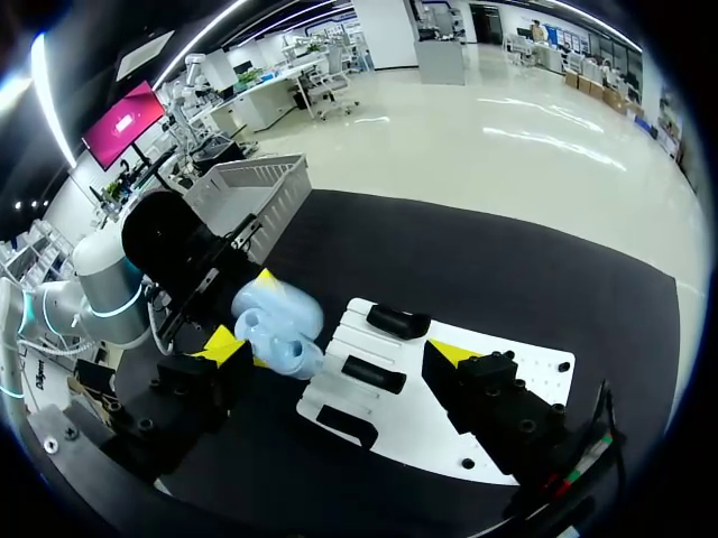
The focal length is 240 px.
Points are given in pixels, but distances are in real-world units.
point-to-point distance the spot at (182,100)–the spot at (327,183): 1.89 metres
line length the spot at (233,91) to the spot at (229,268): 4.23 metres
the spot at (177,117) observed depth: 1.76 metres
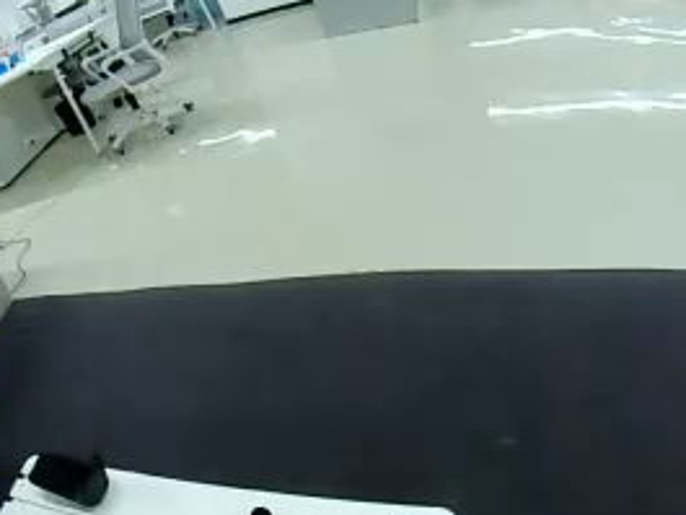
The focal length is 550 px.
point-to-point distance the spot at (16,91)–the spot at (27,161): 0.56 metres
line length the spot at (273,203) to the spot at (537,86): 1.39 metres
the spot at (526,493) observed depth: 0.25 metres
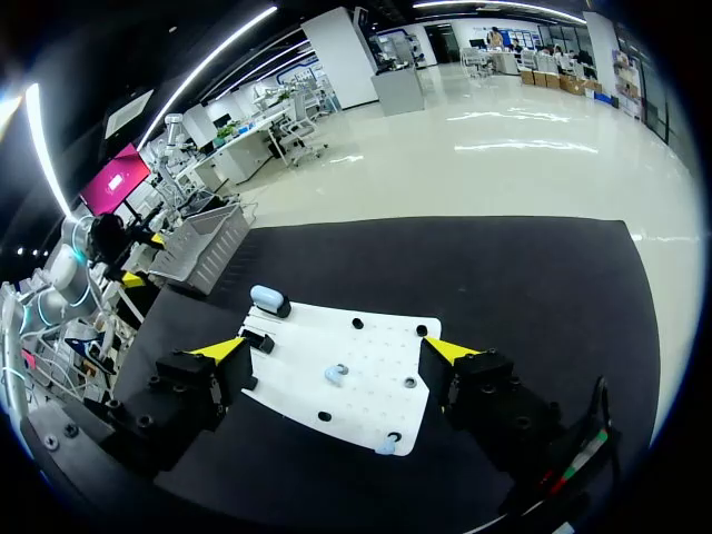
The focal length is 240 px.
point-to-point distance the spot at (428,366)–the spot at (280,205): 2.51 metres
line length the spot at (253,150) to the spot at (347,191): 2.54 metres
the spot at (347,191) observed depth: 2.08 metres
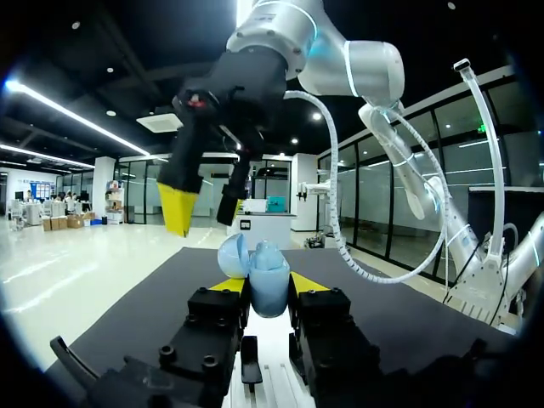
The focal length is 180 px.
point-to-point distance the spot at (125,200)–the spot at (277,210): 4.59 metres
line length the spot at (277,102) to the spot at (180,278): 0.47 metres
the spot at (253,212) observed depth: 2.77 metres
